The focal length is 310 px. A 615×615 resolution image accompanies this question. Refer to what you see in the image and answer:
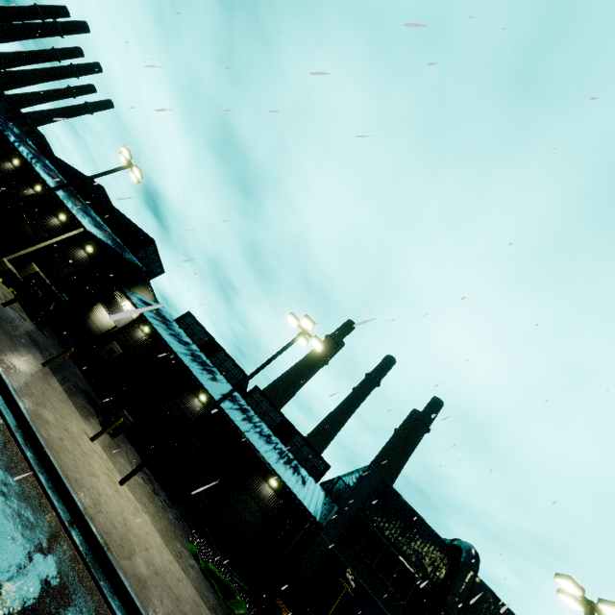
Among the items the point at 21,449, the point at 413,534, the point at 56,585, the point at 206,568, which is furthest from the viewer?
the point at 413,534

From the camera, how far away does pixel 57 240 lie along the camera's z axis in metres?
20.4

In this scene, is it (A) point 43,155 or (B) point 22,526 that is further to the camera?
(A) point 43,155

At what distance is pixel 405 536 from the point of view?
733 inches

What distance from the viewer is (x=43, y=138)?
6481cm

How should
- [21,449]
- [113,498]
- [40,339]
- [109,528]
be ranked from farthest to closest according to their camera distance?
1. [40,339]
2. [113,498]
3. [109,528]
4. [21,449]

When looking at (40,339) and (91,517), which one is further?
(40,339)

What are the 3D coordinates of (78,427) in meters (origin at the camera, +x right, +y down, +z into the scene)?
(-8.56, 4.47, 11.48)

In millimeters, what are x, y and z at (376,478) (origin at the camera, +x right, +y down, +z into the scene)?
(4451, 11050, 19922)

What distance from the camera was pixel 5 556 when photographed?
15.3 ft

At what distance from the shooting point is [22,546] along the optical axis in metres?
5.14

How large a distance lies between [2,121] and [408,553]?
49.0 meters

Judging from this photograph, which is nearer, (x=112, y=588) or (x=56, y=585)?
(x=56, y=585)

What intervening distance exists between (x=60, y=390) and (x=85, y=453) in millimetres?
4121

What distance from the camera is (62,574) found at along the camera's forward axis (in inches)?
219

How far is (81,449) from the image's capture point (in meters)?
10.1

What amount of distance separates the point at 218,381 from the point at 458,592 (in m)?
20.9

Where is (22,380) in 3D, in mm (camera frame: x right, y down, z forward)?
(-8911, 2269, 9617)

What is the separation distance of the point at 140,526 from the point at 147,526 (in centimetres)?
78

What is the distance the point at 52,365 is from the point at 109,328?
1547 cm

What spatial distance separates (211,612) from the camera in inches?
437

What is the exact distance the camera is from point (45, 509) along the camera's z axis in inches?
255

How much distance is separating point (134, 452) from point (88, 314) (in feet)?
45.8
